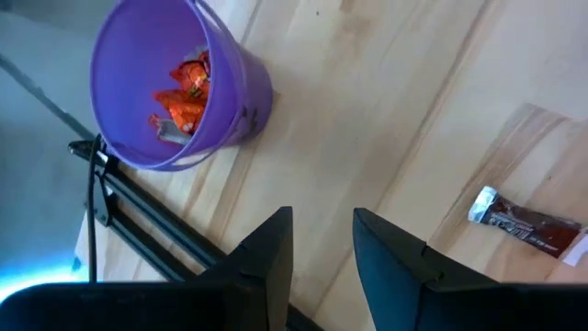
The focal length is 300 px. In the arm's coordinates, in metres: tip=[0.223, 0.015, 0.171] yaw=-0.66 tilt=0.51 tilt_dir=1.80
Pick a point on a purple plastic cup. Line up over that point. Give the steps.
Purple plastic cup: at (153, 31)
Spot straight below the gripper: (387, 181)
Error right in the image: about -0.203 m
Error up in the image: about 0.142 m
Image right, in the arm's axes = (cos(yaw), sin(yaw)) = (cos(-0.66), sin(-0.66)) = (0.790, -0.613)
Image up, in the arm's axes = (-sin(yaw), cos(yaw)) = (0.613, 0.790)
Move = error right * image right + error up * image up = -0.203 * (0.790, -0.613) + 0.142 * (0.613, 0.790) = (-0.073, 0.237) m
Target = tip + move = (0.223, 0.015) + (-0.073, 0.237) = (0.150, 0.252) m
Distance to move = sqrt((-0.073)^2 + 0.237^2) = 0.248 m
Lined up already (within 0.02 m)? 0.248 >= 0.02, so no
